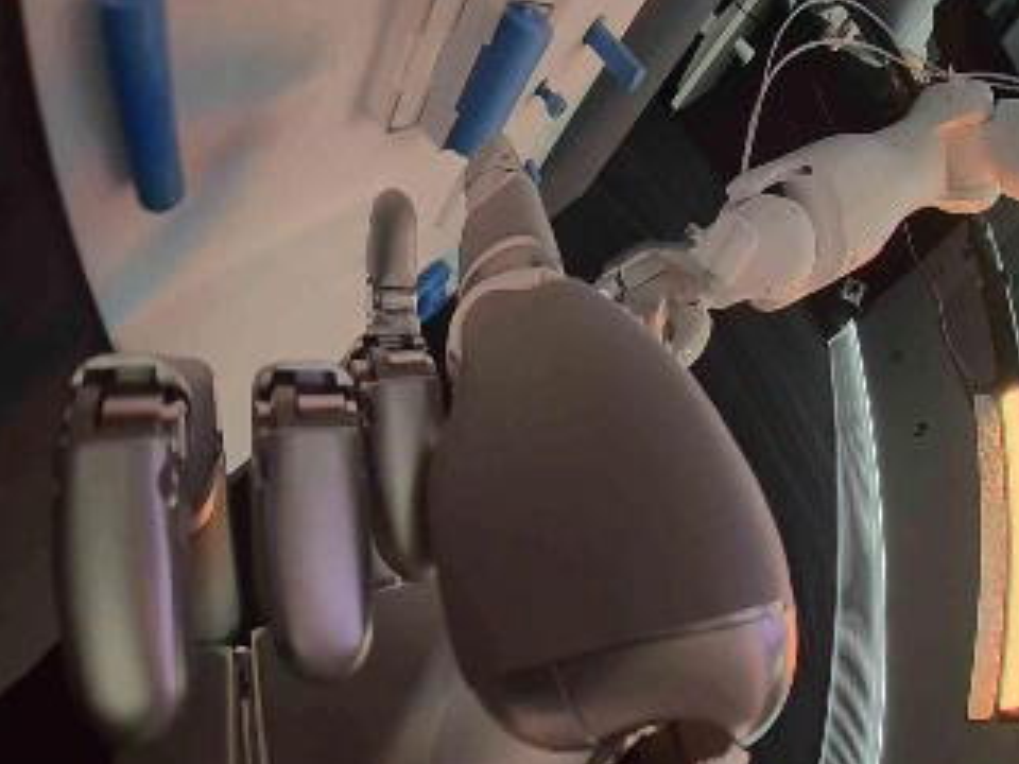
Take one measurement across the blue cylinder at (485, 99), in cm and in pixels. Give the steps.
True span: about 5.9 cm
Edges: (458, 150), (535, 11)
Apparent span = sqrt((535 - 458)^2 + (150 - 11)^2) = 159 px
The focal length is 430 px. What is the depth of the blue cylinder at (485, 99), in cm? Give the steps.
Depth = focal length * true span / apparent span = 430 * 5.9 / 159 = 16.0 cm
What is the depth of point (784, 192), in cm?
32.1
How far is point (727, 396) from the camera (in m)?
1.444
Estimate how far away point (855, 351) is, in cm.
239.4
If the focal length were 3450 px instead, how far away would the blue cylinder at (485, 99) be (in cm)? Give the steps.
Depth = focal length * true span / apparent span = 3450 * 5.9 / 159 = 128.0 cm
